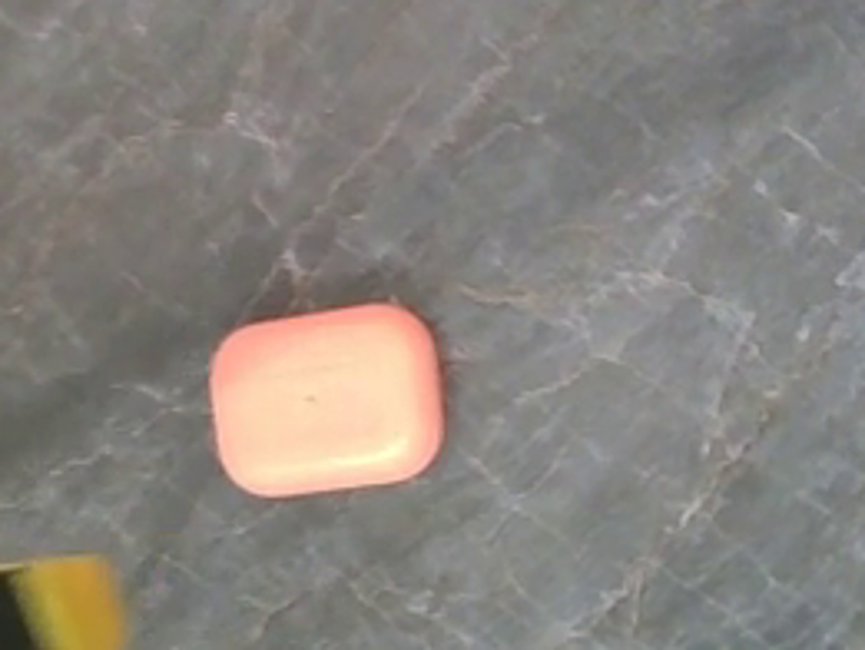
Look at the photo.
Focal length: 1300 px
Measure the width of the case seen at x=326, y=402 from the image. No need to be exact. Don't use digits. six centimetres
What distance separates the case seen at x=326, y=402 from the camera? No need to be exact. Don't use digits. thirty-two centimetres
